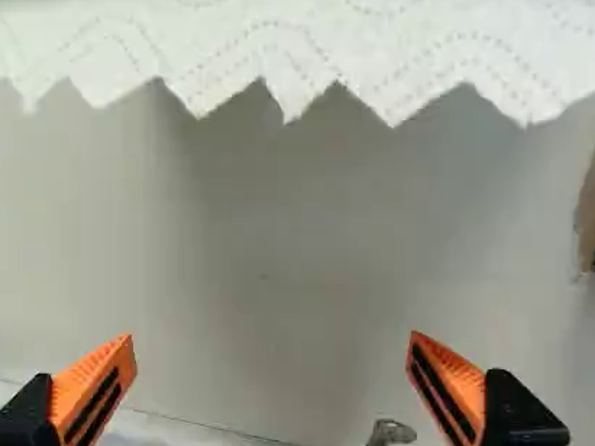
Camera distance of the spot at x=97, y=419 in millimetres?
130

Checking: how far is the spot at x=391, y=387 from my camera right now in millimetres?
322

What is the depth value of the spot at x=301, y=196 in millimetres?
285

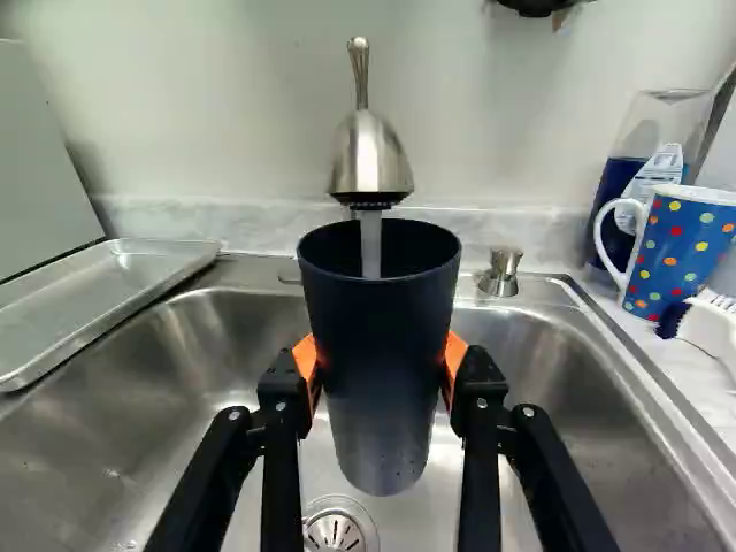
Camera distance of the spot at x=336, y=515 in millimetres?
345

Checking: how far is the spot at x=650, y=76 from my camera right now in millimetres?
336

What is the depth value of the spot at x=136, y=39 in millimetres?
389

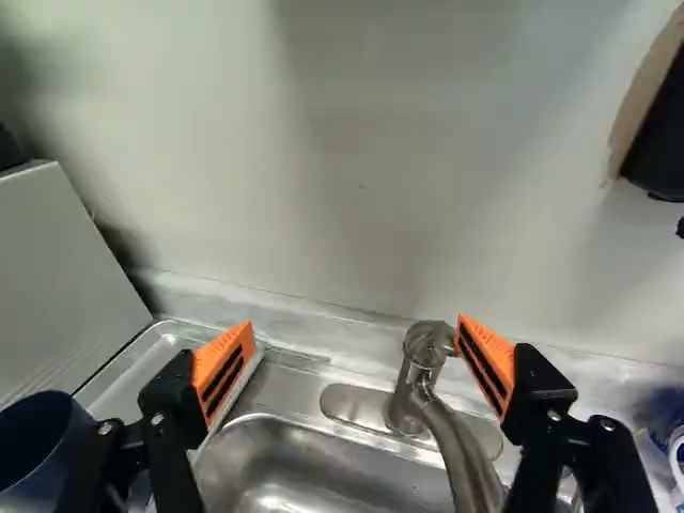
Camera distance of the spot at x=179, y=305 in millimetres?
498

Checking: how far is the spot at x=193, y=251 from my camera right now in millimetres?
445

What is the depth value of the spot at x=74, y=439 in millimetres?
206

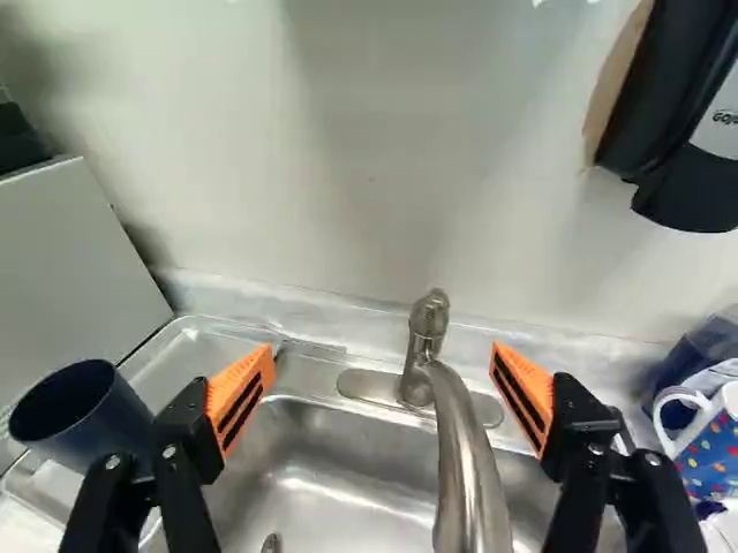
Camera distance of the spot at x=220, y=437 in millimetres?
123

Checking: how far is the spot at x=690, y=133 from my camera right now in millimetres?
203

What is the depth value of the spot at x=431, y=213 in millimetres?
367

